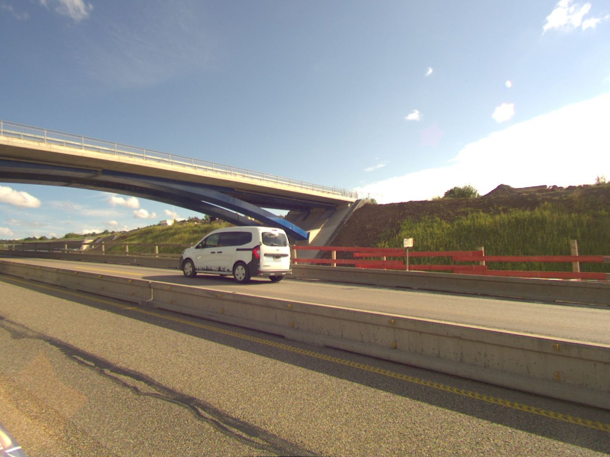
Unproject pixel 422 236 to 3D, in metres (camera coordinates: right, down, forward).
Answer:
(13.58, 0.90, 44.89)

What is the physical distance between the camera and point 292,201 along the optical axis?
5079cm

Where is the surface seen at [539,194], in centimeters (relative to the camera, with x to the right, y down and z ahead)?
(2597, -368, 4372)

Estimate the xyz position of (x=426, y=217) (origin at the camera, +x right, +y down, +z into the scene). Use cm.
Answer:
(1533, -132, 4907)

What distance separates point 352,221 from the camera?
180 ft

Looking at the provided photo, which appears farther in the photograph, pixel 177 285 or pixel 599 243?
pixel 599 243

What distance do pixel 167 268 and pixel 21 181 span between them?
67.3ft

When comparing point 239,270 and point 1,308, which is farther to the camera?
point 239,270

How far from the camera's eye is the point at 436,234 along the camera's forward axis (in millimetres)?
44087

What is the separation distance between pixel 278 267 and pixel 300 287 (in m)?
1.02

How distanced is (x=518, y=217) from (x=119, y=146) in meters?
39.3

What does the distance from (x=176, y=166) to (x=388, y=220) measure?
95.9ft

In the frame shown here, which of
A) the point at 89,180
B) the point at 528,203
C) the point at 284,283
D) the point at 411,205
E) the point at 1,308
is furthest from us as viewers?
the point at 411,205

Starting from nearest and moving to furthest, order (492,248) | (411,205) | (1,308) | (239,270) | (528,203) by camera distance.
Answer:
1. (1,308)
2. (239,270)
3. (492,248)
4. (528,203)
5. (411,205)

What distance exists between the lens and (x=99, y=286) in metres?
8.95

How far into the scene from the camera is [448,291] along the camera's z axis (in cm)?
1089

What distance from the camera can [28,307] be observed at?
756cm

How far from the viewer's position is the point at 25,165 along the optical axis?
2631cm

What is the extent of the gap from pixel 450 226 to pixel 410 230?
4558mm

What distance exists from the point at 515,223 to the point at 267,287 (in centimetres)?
3782

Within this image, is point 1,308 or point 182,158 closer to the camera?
point 1,308

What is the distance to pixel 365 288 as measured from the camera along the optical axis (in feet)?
36.8

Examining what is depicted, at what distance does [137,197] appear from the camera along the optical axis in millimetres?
39904
